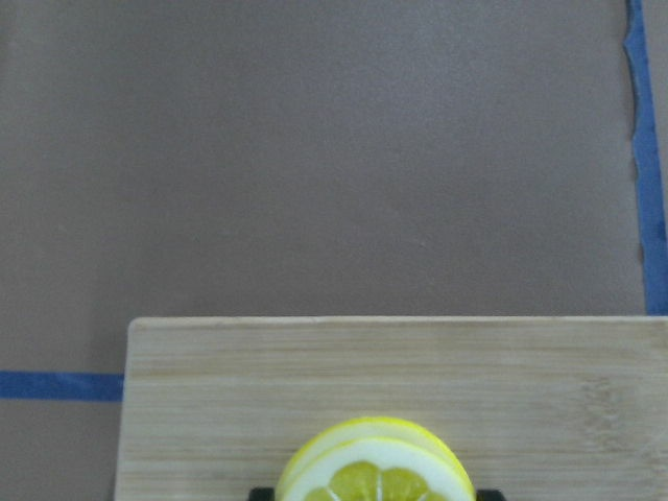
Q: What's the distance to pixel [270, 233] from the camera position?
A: ~7.5 in.
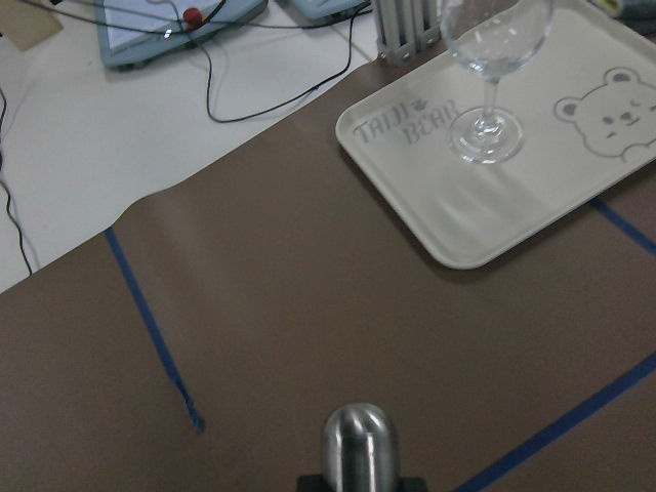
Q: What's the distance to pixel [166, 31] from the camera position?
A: ~27.6 in.
